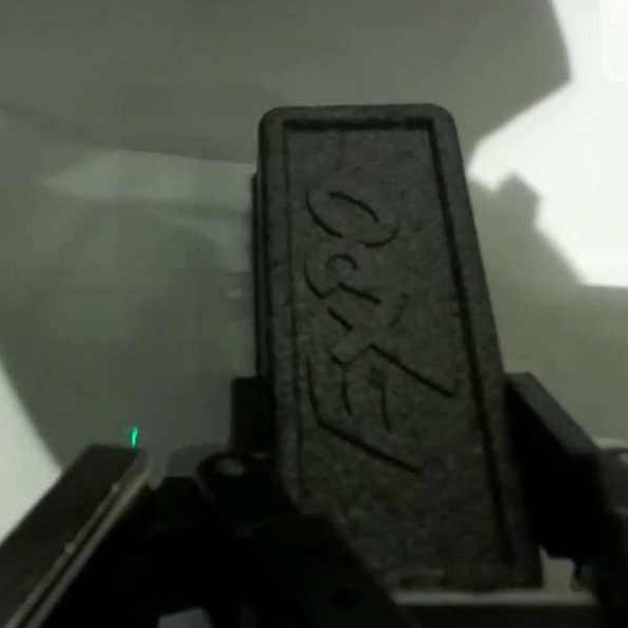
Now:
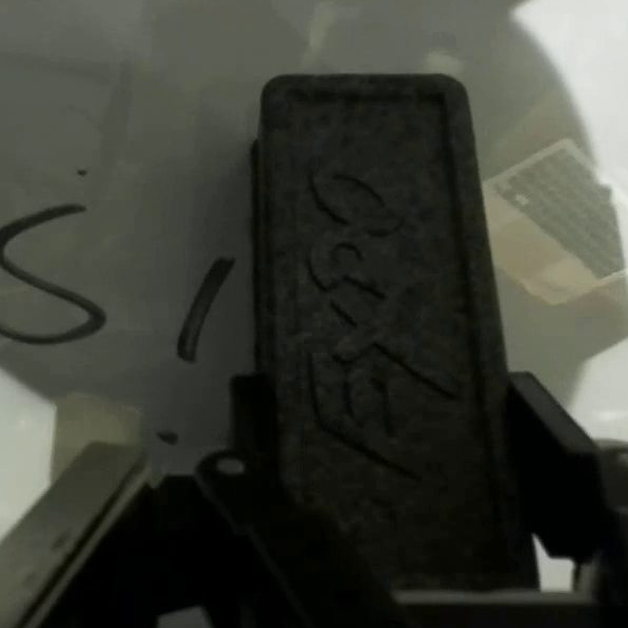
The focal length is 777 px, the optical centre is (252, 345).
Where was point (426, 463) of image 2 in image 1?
moved
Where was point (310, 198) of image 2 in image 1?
moved
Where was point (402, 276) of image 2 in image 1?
moved
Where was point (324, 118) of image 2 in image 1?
moved
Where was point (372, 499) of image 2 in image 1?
moved
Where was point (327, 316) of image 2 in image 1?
moved
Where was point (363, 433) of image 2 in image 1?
moved
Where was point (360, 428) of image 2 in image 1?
moved
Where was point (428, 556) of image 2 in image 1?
moved
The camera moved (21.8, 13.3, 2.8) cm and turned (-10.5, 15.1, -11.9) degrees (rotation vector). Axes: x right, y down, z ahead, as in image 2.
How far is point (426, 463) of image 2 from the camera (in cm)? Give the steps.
In image 1: it moved, so can't triangulate
Depth by eye ≈ 14.6 cm
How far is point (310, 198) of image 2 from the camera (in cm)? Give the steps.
In image 1: it moved, so can't triangulate
Depth by eye ≈ 16.6 cm
